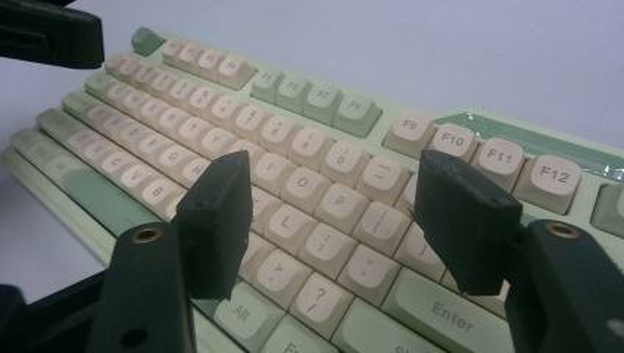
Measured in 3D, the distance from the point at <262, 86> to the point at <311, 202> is 8 centimetres.
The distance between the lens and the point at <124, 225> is 15 centimetres.
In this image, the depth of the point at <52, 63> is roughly 16 centimetres.
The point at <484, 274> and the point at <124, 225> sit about 15 centimetres from each other.
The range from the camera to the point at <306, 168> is 14 centimetres.
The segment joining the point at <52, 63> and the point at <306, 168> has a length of 14 centimetres.
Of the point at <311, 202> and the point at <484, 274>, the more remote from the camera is the point at <311, 202>.
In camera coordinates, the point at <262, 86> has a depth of 18 centimetres.
